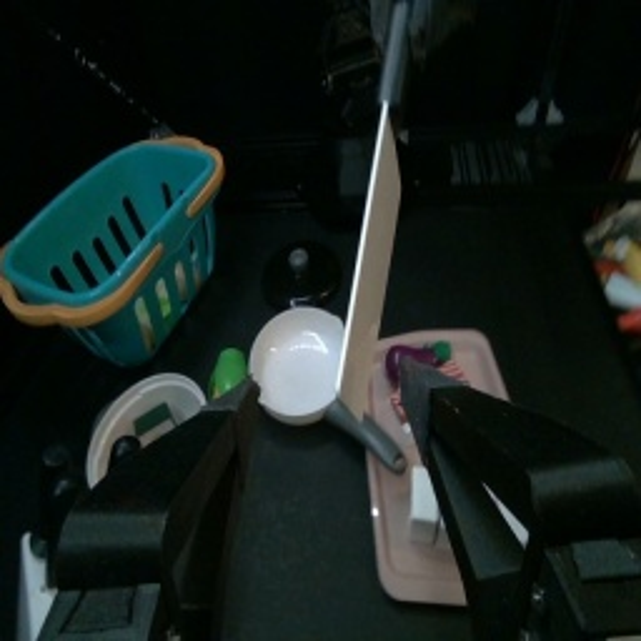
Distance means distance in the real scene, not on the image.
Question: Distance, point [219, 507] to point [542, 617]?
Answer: 0.082 m

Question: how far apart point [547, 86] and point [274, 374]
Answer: 0.670 m

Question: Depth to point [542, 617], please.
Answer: 0.072 m

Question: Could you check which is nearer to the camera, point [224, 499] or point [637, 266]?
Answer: Point [224, 499]

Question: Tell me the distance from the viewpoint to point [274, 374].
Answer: 0.468 m

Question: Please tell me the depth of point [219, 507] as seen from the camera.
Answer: 0.114 m

